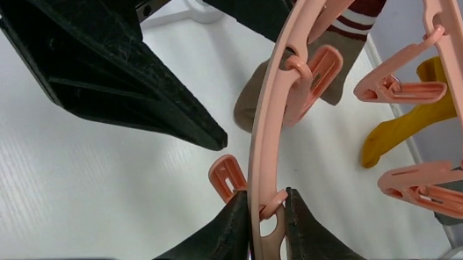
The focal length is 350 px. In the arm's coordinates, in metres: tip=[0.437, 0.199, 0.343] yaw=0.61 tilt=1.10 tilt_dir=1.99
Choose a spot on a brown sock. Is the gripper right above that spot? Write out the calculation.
Brown sock: at (365, 6)
Spot straight below the gripper: (268, 196)
Offset right in the image ≈ 0.047 m
Offset up in the image ≈ 0.093 m
Image right, in the arm's axes = (cos(yaw), sin(yaw)) = (cos(0.61), sin(0.61)) = (0.820, 0.573)
Image up, in the arm's axes = (-sin(yaw), cos(yaw)) = (-0.573, 0.820)
Move = offset right * image right + offset up * image up = 0.047 * (0.820, 0.573) + 0.093 * (-0.573, 0.820) = (-0.015, 0.103) m
Goal = tip + move = (0.437, 0.199) + (-0.015, 0.103) = (0.422, 0.302) m
Length of the move = sqrt((-0.015)^2 + 0.103^2) = 0.104 m
Lined up (within 0.02 m)? 0.104 >= 0.02, so no
